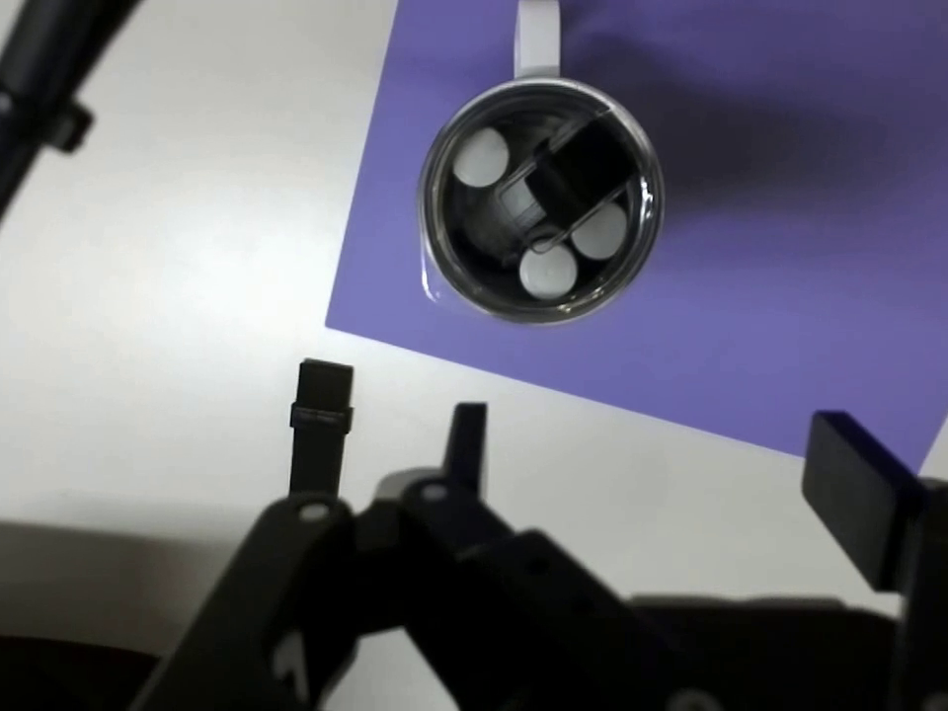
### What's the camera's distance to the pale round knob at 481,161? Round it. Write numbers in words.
twenty-five centimetres

